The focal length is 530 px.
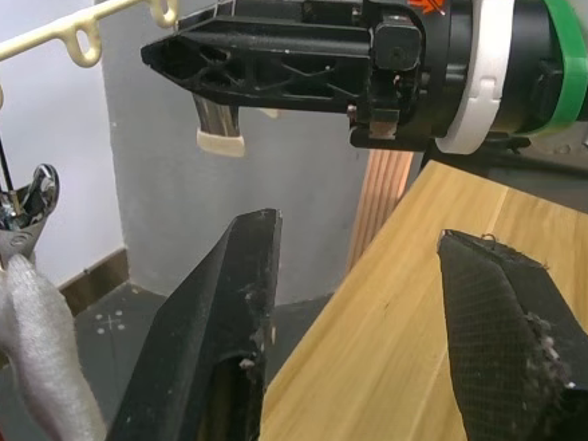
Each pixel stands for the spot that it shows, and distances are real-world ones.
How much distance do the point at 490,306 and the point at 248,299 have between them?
3.6 centimetres

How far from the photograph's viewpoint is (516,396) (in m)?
0.07

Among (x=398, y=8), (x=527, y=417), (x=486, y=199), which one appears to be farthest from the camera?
(x=486, y=199)

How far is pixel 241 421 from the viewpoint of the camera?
6.6 cm

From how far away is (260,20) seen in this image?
0.500 feet

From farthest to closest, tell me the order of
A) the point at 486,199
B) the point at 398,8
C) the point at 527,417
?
the point at 486,199, the point at 398,8, the point at 527,417

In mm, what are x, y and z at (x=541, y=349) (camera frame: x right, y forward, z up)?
(31, 64, -16)

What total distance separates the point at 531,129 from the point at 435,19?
4.9 cm

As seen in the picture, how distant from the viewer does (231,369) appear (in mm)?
63

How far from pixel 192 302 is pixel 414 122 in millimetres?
111

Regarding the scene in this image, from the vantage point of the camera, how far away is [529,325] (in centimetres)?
6.7

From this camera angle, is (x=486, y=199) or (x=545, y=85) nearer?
(x=545, y=85)

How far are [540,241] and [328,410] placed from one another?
28.1cm

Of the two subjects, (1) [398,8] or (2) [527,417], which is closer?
(2) [527,417]

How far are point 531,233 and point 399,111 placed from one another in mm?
403

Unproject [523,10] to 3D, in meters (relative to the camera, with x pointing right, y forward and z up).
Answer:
(0.069, 0.152, 0.064)

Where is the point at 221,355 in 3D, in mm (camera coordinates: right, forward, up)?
(-8, 62, -16)

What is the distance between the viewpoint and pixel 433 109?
158mm

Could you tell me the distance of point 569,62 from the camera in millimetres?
150

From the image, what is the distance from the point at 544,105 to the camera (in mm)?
155

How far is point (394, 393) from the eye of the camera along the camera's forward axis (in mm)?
354

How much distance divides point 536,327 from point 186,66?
12.4 cm
